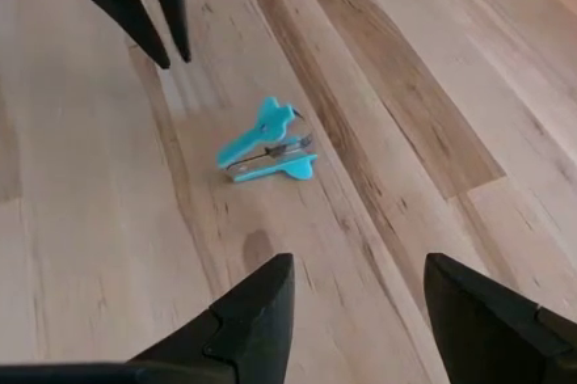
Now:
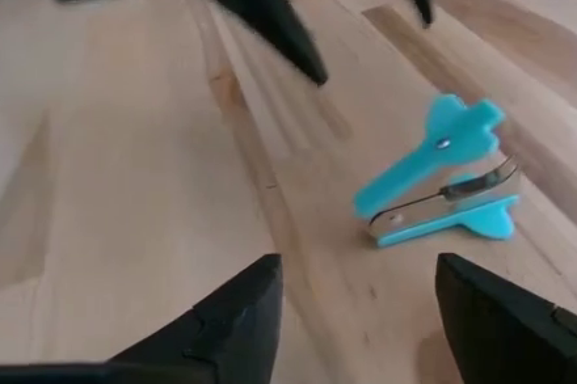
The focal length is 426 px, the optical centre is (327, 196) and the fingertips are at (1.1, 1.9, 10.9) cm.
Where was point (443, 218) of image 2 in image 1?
[272, 166]
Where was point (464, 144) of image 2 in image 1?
[272, 131]
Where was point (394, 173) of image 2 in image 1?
[239, 142]
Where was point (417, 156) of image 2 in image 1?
[251, 133]
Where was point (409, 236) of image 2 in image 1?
[252, 177]
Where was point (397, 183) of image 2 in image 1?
[240, 150]
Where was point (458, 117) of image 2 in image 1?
[273, 112]
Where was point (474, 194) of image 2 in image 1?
[290, 153]
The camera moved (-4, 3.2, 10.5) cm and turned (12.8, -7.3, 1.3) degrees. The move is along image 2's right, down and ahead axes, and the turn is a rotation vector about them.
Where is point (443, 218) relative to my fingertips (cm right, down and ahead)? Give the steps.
Same point in image 1: (272, 166)
Lens distortion: small
Without the rotation = (272, 166) rotated by (-12.8, 7.3, -1.3) degrees = (327, 262)
Disparity in x = 327 - 443 = -116 px
Pixels from centre = 327 - 327 = 0 px
Depth = (focal length * move right - pixels from centre * move ahead) / disparity = (426 * (-4) - 0 * 10.5) / (-116) = (-1704 - 0) / (-116) = -1704 / (-116) = 14.7 cm
Right of the camera = (x - centre x) * depth / focal length = (443 - 327) * 14.7 / 426 = 4.0 cm
Down from the camera = (y - centre y) * depth / focal length = (218 - 196) * 14.7 / 426 = 0.8 cm
From the fingertips = (right, down, depth) - fingertips = (4.0, 0.8, 14.7) - (1.1, 1.9, 10.9) = (2.9, -1.1, 3.8) cm
If I closed now, would that point be between the fingertips? no
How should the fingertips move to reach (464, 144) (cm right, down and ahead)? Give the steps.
Same point in image 1: (272, 131)
Lens distortion: small
Without the rotation = (272, 131) rotated by (-12.8, 7.3, -1.3) degrees = (327, 228)
Disparity in x = 327 - 464 = -137 px
Pixels from centre = 327 - 327 = 0 px
Depth = (focal length * move right - pixels from centre * move ahead) / disparity = (426 * (-4) - 0 * 10.5) / (-137) = (-1704 - 0) / (-137) = -1704 / (-137) = 12.4 cm
Right of the camera = (x - centre x) * depth / focal length = (464 - 327) * 12.4 / 426 = 4.0 cm
Down from the camera = (y - centre y) * depth / focal length = (144 - 196) * 12.4 / 426 = -1.5 cm
From the fingertips = (right, down, depth) - fingertips = (4.0, -1.5, 12.4) - (1.1, 1.9, 10.9) = (2.9, -3.4, 1.5) cm
If I closed now, would that point be between the fingertips? no
